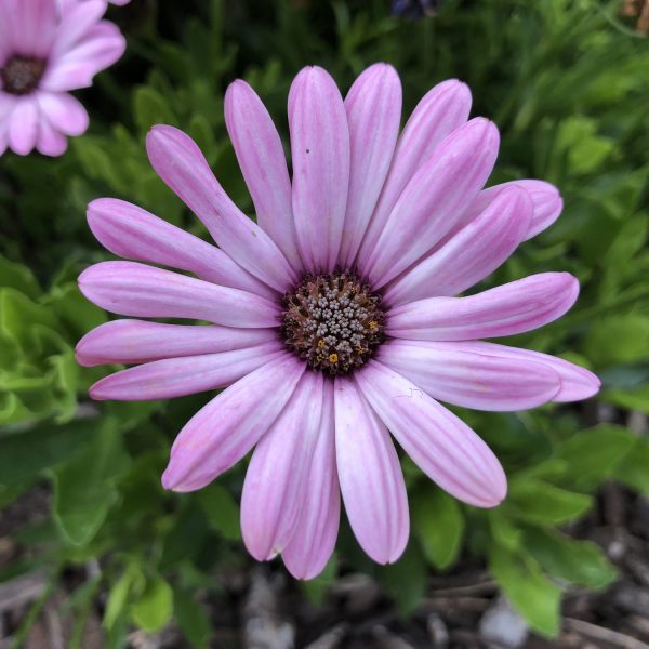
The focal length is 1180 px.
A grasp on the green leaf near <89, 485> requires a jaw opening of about 1 cm.
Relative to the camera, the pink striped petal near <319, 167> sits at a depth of 14 cm.
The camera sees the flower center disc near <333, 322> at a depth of 16 cm.
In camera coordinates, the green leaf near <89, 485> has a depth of 17 cm.
